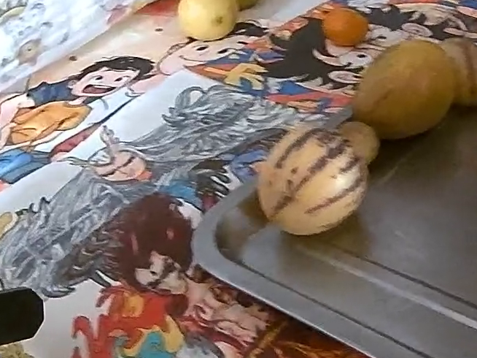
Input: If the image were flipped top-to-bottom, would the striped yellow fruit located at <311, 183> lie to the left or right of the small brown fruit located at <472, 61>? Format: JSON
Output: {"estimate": "left"}
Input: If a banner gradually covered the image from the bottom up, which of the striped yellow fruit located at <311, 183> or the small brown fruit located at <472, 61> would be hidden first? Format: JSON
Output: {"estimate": "the striped yellow fruit"}
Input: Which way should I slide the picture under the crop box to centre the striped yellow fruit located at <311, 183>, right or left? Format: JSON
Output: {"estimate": "left"}
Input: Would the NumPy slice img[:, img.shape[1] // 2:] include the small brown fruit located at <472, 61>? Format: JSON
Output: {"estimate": "yes"}
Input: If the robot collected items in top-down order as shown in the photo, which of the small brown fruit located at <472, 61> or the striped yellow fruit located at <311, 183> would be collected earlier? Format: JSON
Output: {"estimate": "the small brown fruit"}
